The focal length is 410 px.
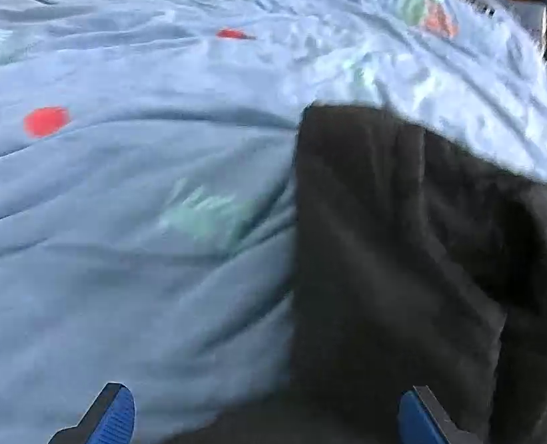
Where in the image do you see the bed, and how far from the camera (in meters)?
(4, 239), 0.257 meters

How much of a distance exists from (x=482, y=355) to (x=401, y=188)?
11.1 centimetres

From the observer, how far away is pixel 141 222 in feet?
0.98

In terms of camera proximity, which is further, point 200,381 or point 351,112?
point 351,112

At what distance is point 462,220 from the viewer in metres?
0.25

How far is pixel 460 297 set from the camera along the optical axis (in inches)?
8.38

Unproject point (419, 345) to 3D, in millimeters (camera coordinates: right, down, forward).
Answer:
(79, 64, 203)

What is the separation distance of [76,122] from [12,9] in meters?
0.36

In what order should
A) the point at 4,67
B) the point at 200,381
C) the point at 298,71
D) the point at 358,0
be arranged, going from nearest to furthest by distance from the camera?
1. the point at 200,381
2. the point at 4,67
3. the point at 298,71
4. the point at 358,0

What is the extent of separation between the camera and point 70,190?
11.75 inches

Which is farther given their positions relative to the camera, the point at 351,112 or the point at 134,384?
the point at 351,112

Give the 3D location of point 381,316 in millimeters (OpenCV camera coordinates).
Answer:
(57, 49, 208)

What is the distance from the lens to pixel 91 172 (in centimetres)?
31.5

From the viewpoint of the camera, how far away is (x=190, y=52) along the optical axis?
19.02 inches

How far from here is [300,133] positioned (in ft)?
0.91

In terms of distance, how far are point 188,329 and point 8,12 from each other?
58.6 centimetres

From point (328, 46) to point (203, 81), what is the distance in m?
0.26

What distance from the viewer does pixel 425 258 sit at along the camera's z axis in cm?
22.3
